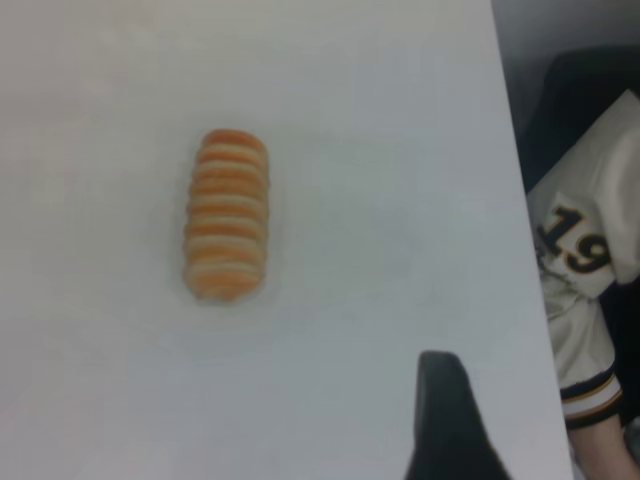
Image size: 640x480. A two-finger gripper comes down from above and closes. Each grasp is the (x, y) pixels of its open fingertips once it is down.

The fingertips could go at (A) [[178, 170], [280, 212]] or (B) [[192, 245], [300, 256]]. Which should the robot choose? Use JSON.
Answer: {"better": "A", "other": "finger_hits_object"}

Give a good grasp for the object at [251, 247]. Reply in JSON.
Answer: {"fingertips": [[172, 213], [279, 223]]}

